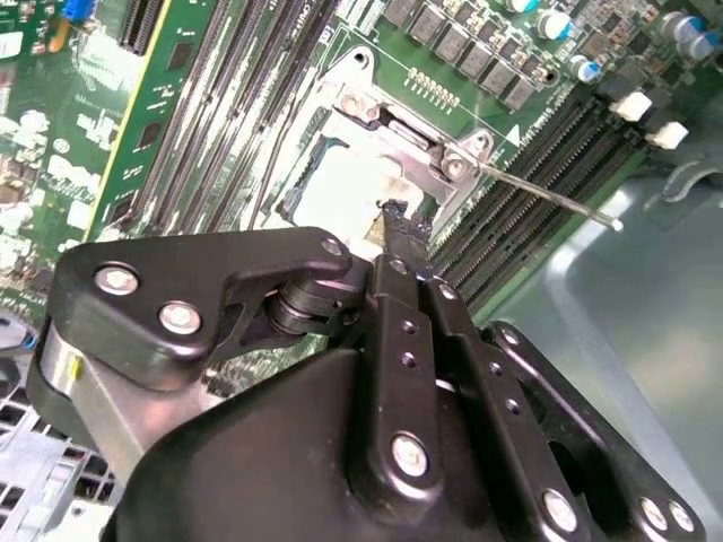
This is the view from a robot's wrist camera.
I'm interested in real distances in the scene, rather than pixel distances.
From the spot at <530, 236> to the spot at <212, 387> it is 18.7 cm.
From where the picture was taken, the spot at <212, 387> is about 25.3 cm away.
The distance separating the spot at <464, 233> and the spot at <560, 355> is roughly 6.4 cm.
